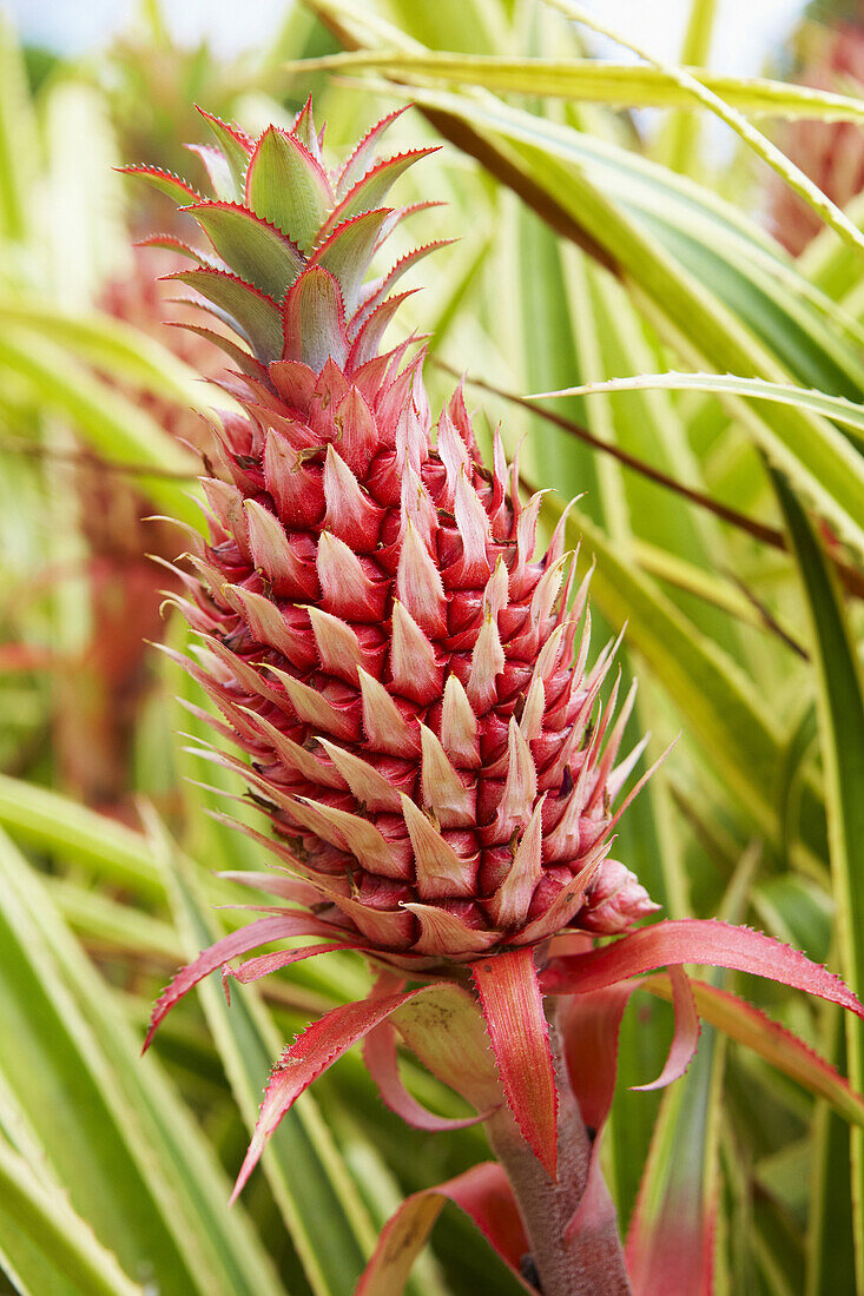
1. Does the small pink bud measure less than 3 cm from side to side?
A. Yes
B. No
A
